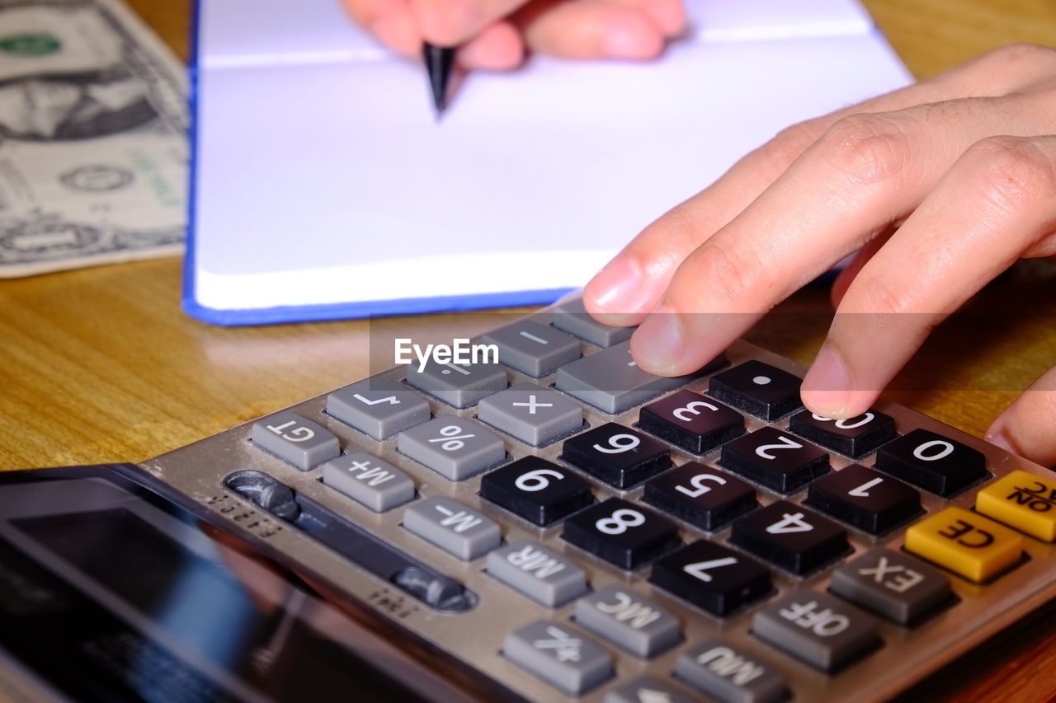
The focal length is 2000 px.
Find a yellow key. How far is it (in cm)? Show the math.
Position in the image: (965, 542)
Edge pixels: (906, 532), (1021, 555)
Span in pixels = √((1021 - 906)² + (555 - 532)²) = 117 px
Real span ≈ 2.0 cm
Depth = focal length × real span / span in pixels = 2000 × 2.0 / 117 = 34.2 cm
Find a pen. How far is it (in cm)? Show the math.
Position in the image: (438, 73)
Edge pixels: (437, 46), (438, 119)
Span in pixels = √((438 - 437)² + (119 - 46)²) = 73 px
Real span ≈ 2.0 cm
Depth = focal length × real span / span in pixels = 2000 × 2.0 / 73 = 54.8 cm
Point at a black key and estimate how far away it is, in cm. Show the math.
Position in the image: (712, 576)
Edge pixels: (652, 567), (771, 588)
Span in pixels = √((771 - 652)² + (588 - 567)²) = 121 px
Real span ≈ 2.0 cm
Depth = focal length × real span / span in pixels = 2000 × 2.0 / 121 = 33.1 cm
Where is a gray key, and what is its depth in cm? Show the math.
Position in the image: (614, 380)
Edge pixels: (558, 377), (709, 364)
Span in pixels = √((709 - 558)² + (377 - 364)²) = 152 px
Real span ≈ 3.0 cm
Depth = focal length × real span / span in pixels = 2000 × 3.0 / 152 = 39.5 cm
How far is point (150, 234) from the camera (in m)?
0.52
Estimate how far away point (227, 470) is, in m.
0.38
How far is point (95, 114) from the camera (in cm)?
61.3
